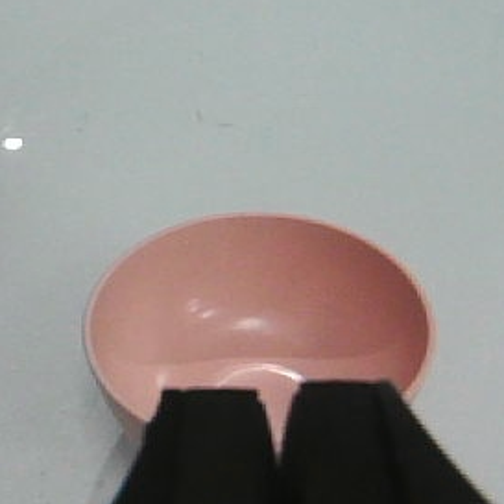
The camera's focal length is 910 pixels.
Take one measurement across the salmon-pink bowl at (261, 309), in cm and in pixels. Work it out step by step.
True size ≈ 13.2 cm
Opposite edges: (92, 302), (428, 350)
Apparent size = √((428 - 92)² + (350 - 302)²) = 339 px
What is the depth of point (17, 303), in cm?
44.1
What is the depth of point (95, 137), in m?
0.567
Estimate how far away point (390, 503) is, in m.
0.091
